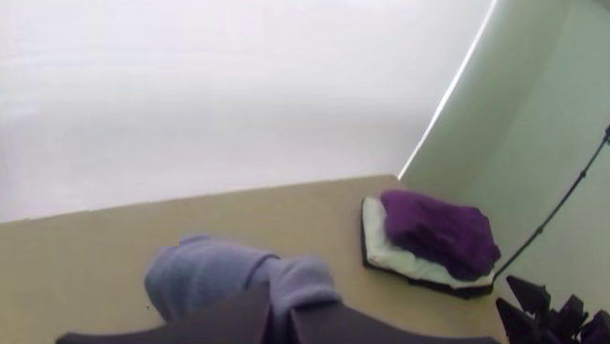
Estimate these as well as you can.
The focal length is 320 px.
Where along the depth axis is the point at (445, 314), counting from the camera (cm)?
54.0 centimetres
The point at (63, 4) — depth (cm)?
32.7 centimetres
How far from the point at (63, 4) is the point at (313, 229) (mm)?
584 millimetres
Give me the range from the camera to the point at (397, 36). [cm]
76.2 centimetres
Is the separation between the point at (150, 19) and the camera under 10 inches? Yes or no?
no
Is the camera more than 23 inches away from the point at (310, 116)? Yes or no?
yes
